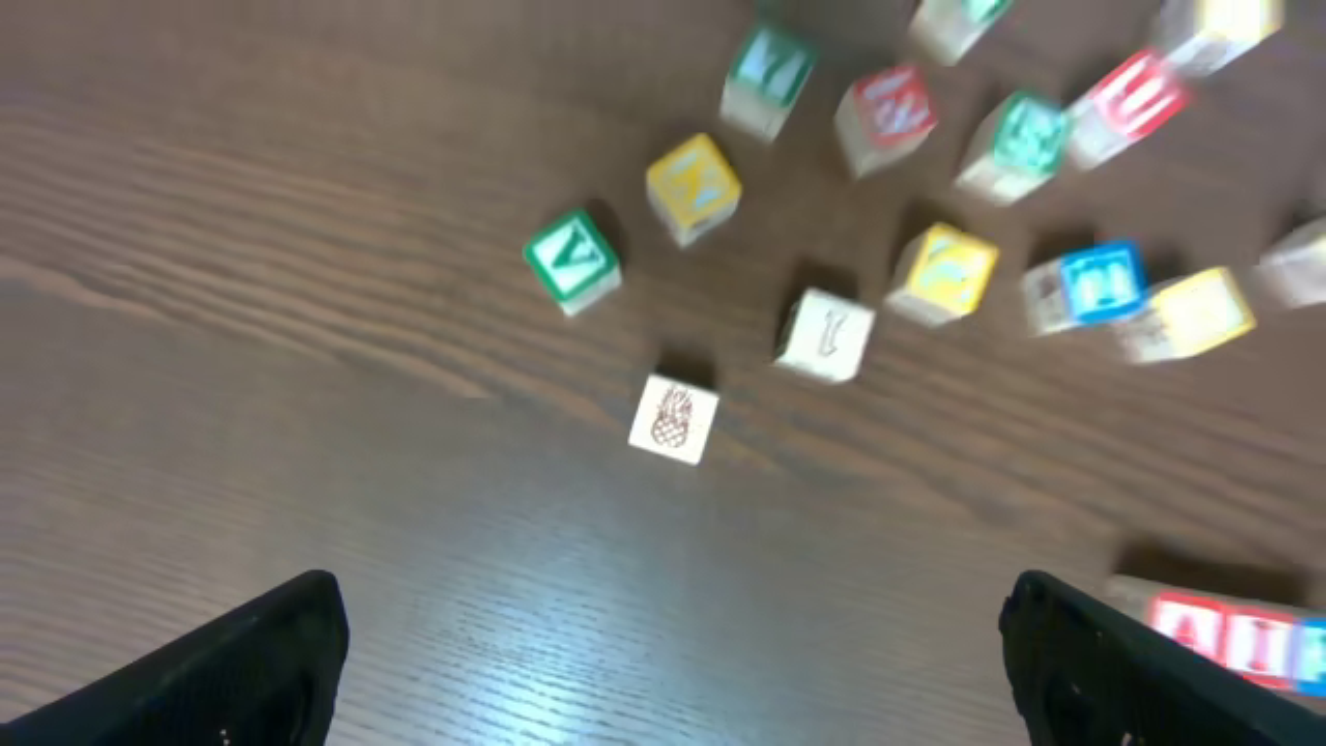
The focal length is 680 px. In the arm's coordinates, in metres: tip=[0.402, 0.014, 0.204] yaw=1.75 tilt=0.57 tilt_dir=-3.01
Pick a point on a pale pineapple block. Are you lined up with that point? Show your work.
Pale pineapple block: at (678, 405)
Where the gripper would land: (650, 498)
Offset right in the picture ≈ 0.010 m
Offset up in the picture ≈ 0.041 m
Picture right, in the arm's axes = (cos(yaw), sin(yaw)) = (cos(1.75), sin(1.75)) = (-0.178, 0.984)
Picture up, in the arm's axes = (-sin(yaw), cos(yaw)) = (-0.984, -0.178)
Move = offset right × picture right + offset up × picture up = 0.010 × (-0.178, 0.984) + 0.041 × (-0.984, -0.178) = (-0.042, 0.003) m
Target = tip + move = (0.402, 0.014) + (-0.042, 0.003) = (0.360, 0.017) m
Length of the move = √((-0.042)² + 0.003²) = 0.042 m
Lined up (within 0.02 m)? 0.042 ≥ 0.02, so no
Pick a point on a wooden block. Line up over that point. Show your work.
Wooden block: at (568, 251)
Where the gripper would land: (650, 498)
Offset right in the picture ≈ -0.036 m
Offset up in the picture ≈ 0.103 m
Picture right, in the arm's axes = (cos(yaw), sin(yaw)) = (cos(1.75), sin(1.75)) = (-0.178, 0.984)
Picture up, in the arm's axes = (-sin(yaw), cos(yaw)) = (-0.984, -0.178)
Move = offset right × picture right + offset up × picture up = -0.036 × (-0.178, 0.984) + 0.103 × (-0.984, -0.178) = (-0.095, -0.054) m
Target = tip + move = (0.402, 0.014) + (-0.095, -0.054) = (0.307, -0.040) m
Length of the move = √((-0.095)² + (-0.054)²) = 0.109 m
Already lined up (within 0.02 m)? 0.109 ≥ 0.02, so no
